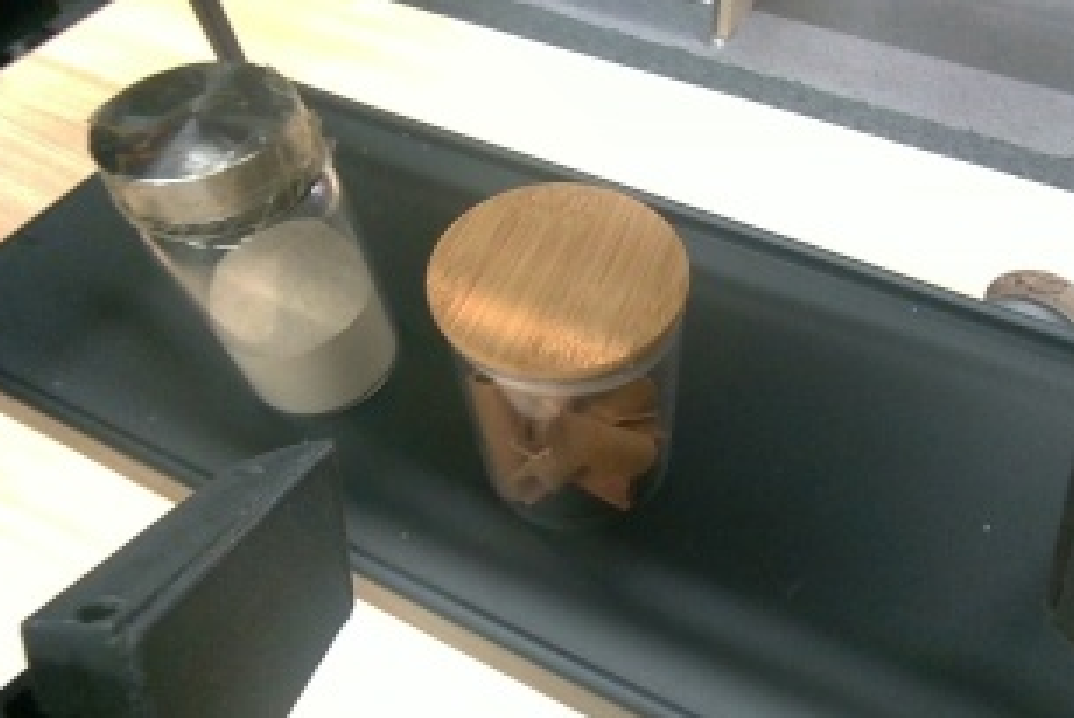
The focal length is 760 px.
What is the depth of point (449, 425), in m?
0.27
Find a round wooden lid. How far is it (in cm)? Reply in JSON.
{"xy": [557, 267], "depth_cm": 19.7}
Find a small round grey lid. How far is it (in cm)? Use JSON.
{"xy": [204, 141], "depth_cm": 19.8}
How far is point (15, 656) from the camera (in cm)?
24.1
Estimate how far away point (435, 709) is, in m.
0.23
